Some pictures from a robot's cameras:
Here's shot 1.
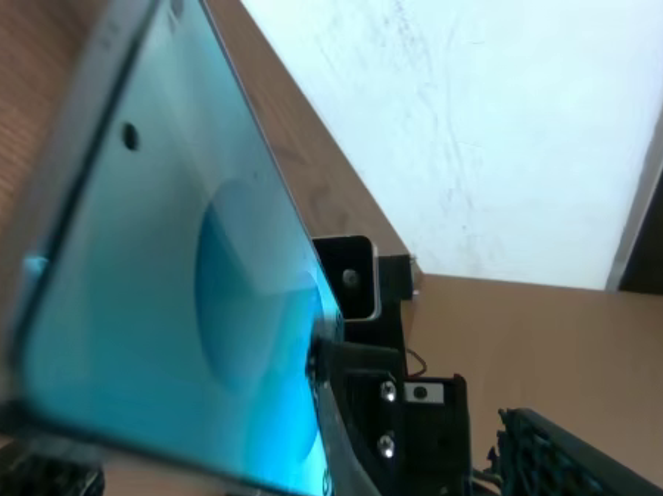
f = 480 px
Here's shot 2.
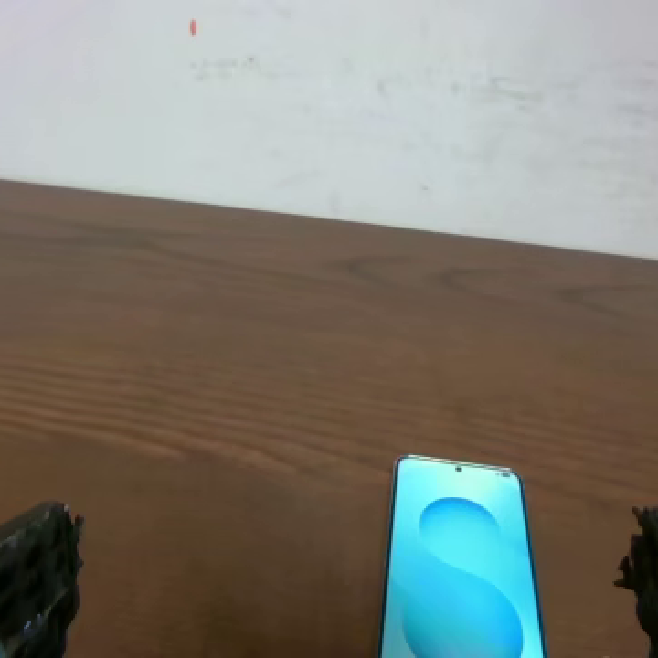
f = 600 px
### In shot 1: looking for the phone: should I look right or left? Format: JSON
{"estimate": "left"}

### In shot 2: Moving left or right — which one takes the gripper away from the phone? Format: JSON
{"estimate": "left"}

